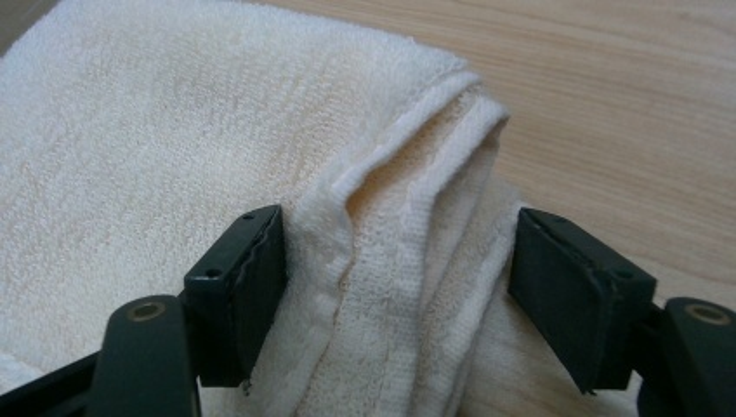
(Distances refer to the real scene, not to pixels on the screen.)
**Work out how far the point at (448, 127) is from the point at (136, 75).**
3.3 inches.

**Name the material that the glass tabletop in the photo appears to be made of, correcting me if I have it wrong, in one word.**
Wood

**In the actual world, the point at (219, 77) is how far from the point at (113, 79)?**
1.3 inches.

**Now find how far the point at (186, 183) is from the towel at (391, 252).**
2.2 inches.

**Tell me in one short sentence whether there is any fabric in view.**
Yes, there is fabric in view.

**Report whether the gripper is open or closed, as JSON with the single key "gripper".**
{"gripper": "open"}

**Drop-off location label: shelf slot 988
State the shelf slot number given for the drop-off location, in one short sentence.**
The drop-off location is shelf slot 988.

